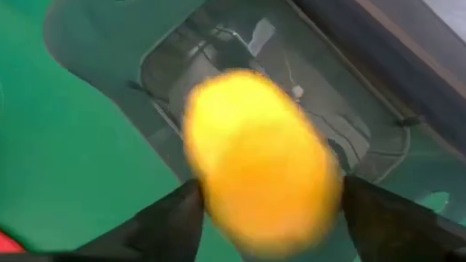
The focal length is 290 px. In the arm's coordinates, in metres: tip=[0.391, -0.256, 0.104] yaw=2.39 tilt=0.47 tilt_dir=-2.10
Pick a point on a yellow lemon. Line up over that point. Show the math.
Yellow lemon: pixel (262, 160)
Going straight down, the gripper lands at: (267, 192)
Offset right in the image ≈ -0.002 m
Offset up in the image ≈ 0.012 m
Image right, in the arm's axes = (cos(yaw), sin(yaw)) = (cos(2.39), sin(2.39)) = (-0.731, 0.683)
Image up, in the arm's axes = (-sin(yaw), cos(yaw)) = (-0.683, -0.731)
Move = offset right × image right + offset up × image up = -0.002 × (-0.731, 0.683) + 0.012 × (-0.683, -0.731) = (-0.007, -0.010) m
Goal = tip + move = (0.391, -0.256) + (-0.007, -0.010) = (0.384, -0.266) m
Distance to move = √((-0.007)² + (-0.010)²) = 0.012 m
Already lined up (within 0.02 m)? 0.012 < 0.02, so yes
